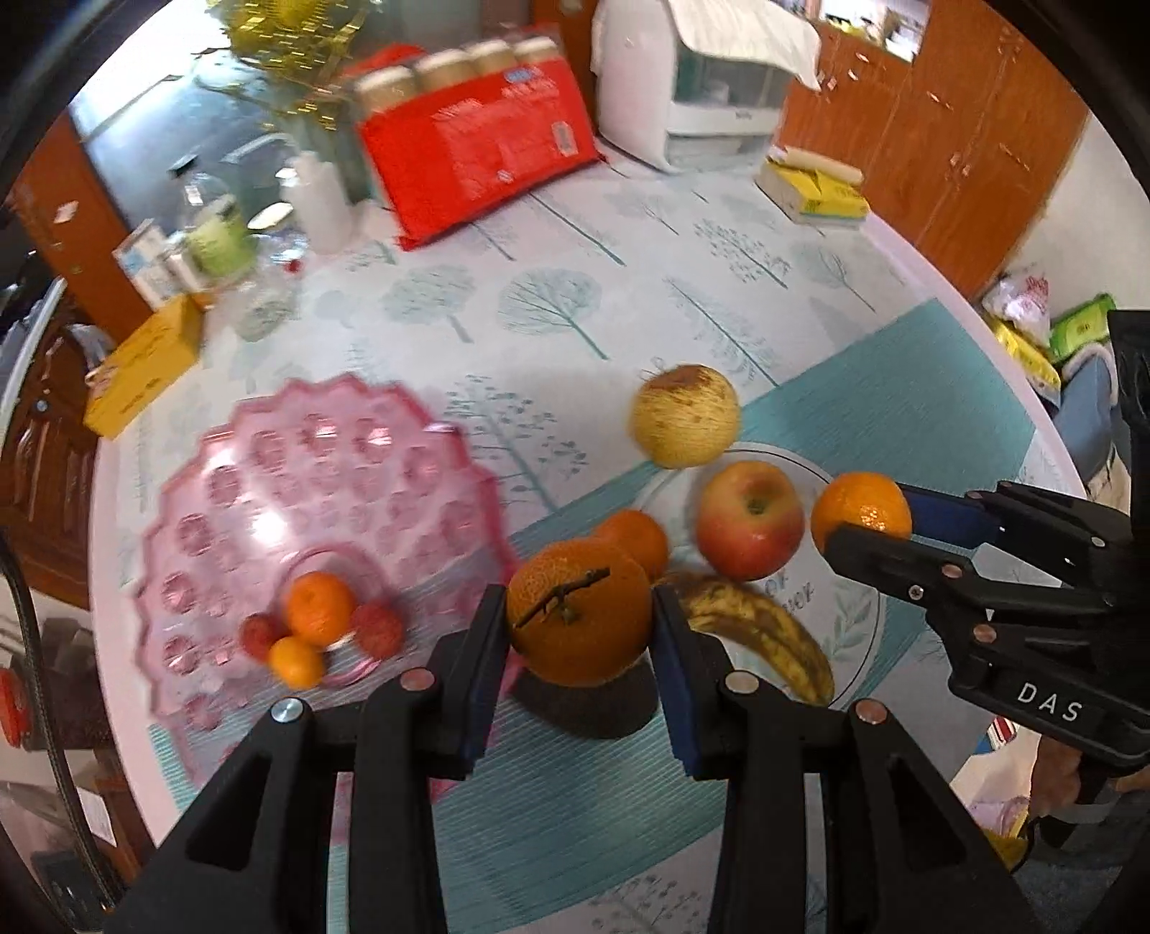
In the photo, the small red fruit at (377, 627) appears, relative to the bigger orange at (593, 634), more to the left.
Taking the pink scalloped fruit plate at (337, 475) as reference, the bigger orange at (593, 634) appears on the right side in the photo.
Relative to the pink scalloped fruit plate at (337, 475), the bigger orange at (593, 634) in camera depth is closer.
depth from camera, the bigger orange at (593, 634) vs the small red fruit at (377, 627): closer
Sliding the pink scalloped fruit plate at (337, 475) over to the small red fruit at (377, 627) would move it in the image in this vertical direction: down.
In image terms, the vertical direction the pink scalloped fruit plate at (337, 475) must move to reach the bigger orange at (593, 634) is down.
